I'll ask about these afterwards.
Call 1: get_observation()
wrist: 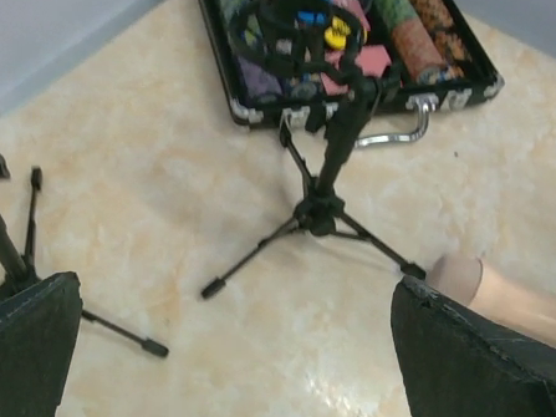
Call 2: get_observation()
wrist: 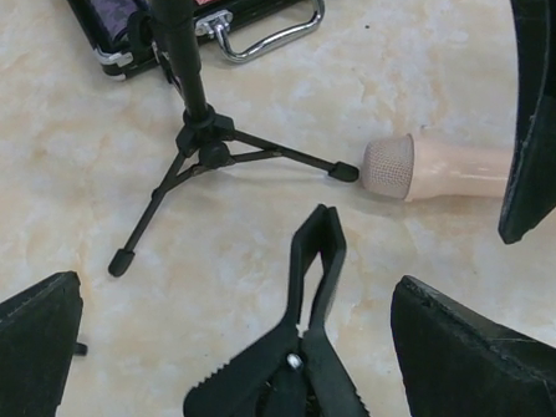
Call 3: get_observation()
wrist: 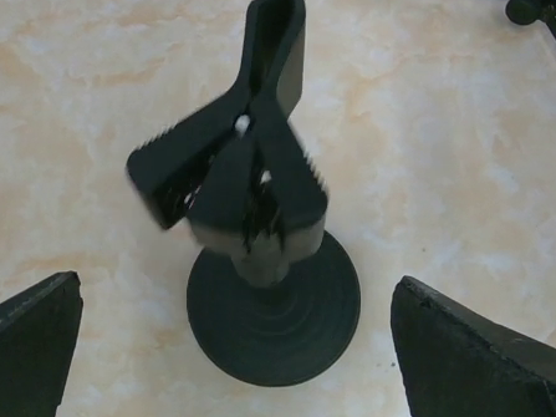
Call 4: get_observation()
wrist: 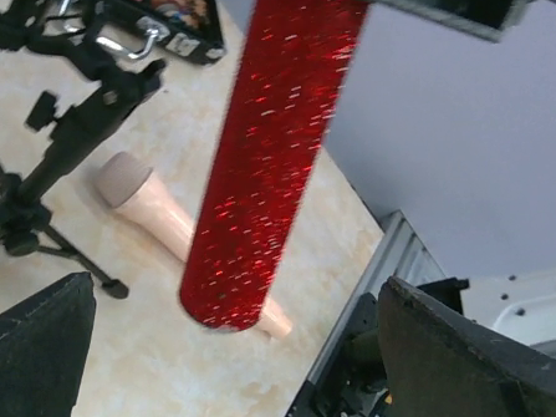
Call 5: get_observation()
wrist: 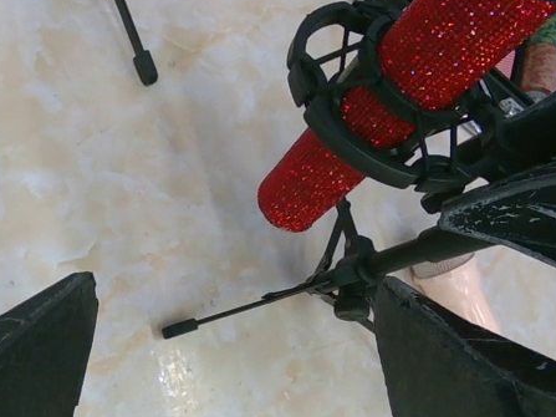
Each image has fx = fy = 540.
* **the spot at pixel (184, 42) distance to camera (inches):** 15.7
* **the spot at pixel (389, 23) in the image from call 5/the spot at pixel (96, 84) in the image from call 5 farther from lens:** spot at pixel (96, 84) in the image from call 5
